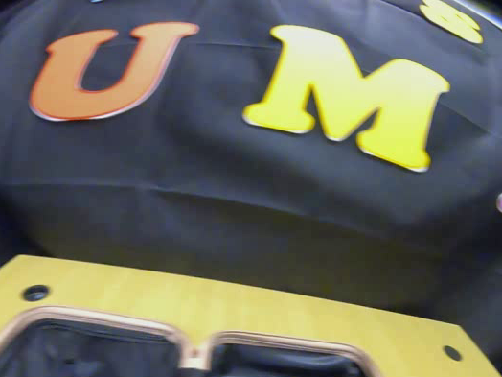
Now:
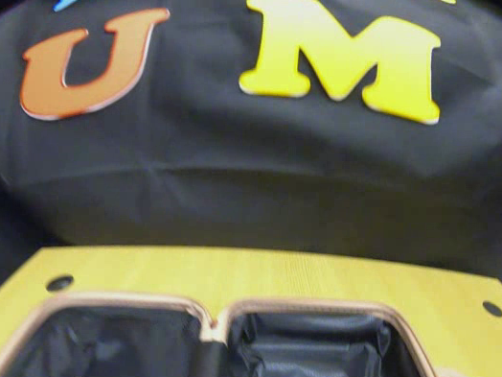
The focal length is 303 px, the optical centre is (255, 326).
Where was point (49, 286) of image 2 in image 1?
[25, 294]
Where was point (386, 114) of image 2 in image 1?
[378, 159]
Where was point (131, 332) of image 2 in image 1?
[110, 353]
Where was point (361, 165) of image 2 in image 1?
[345, 210]
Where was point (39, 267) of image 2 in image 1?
[15, 273]
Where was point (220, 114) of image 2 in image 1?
[220, 142]
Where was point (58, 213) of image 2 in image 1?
[43, 221]
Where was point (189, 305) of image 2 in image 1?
[170, 331]
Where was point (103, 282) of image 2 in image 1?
[81, 298]
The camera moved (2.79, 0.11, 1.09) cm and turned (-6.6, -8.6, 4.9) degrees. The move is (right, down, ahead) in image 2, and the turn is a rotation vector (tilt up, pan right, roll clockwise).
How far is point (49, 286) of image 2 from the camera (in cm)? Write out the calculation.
Same point in image 1: (25, 294)
Lens distortion: too large to triangulate
Depth ≈ 43.9 cm
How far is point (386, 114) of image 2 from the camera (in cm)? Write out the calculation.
Same point in image 1: (378, 159)
Lens distortion: too large to triangulate
Depth ≈ 33.8 cm
